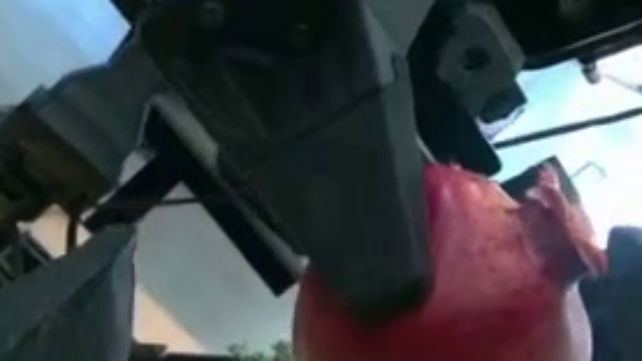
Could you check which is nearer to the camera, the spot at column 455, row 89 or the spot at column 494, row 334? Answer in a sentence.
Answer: That's the spot at column 494, row 334.
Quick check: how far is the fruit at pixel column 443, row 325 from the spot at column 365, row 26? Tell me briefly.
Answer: Somewhere around 5.5 cm.
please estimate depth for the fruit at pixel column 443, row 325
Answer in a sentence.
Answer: It's about 10.9 cm away.
